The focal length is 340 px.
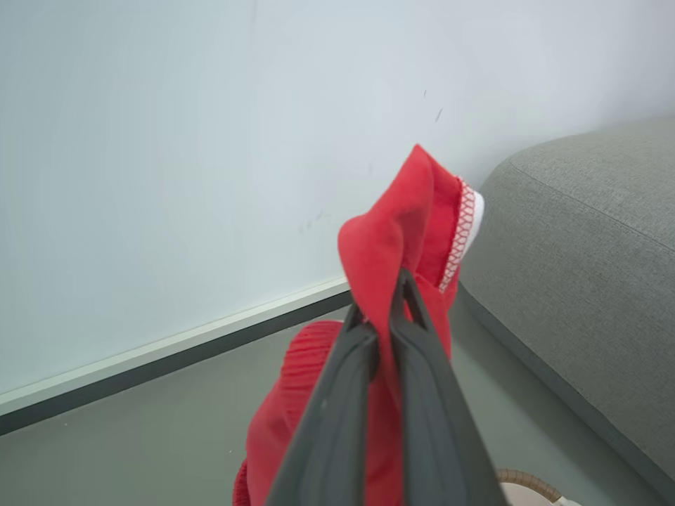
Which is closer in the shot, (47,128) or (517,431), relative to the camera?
(47,128)

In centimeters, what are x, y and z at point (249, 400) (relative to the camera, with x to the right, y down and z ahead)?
(-12.9, 21.8, 51.0)

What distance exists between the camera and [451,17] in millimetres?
443

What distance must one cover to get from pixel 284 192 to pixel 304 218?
54 millimetres

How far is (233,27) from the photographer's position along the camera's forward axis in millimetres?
362

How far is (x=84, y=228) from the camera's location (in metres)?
0.408

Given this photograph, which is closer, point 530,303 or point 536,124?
point 530,303

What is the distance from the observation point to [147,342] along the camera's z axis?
51.9cm

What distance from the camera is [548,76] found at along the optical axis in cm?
56.5

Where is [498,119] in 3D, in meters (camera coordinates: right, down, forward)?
(0.283, -0.235, 0.572)

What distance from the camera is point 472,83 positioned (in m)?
0.510

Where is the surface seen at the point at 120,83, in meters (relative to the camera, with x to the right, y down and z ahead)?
(-0.206, -0.162, 0.352)

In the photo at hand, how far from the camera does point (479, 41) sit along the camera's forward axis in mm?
477

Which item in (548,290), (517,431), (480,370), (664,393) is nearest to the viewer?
(664,393)

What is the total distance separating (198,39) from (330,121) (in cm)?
16.7

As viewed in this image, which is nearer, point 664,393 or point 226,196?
point 664,393

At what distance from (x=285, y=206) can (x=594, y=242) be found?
395mm

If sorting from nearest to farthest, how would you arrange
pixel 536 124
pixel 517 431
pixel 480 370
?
pixel 517 431
pixel 480 370
pixel 536 124

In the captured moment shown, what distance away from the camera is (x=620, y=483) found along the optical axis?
0.388 metres

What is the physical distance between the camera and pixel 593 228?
0.353 metres

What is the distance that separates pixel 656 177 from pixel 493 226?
0.203 meters

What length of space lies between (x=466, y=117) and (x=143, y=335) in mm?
594

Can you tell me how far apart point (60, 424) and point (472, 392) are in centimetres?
58.9
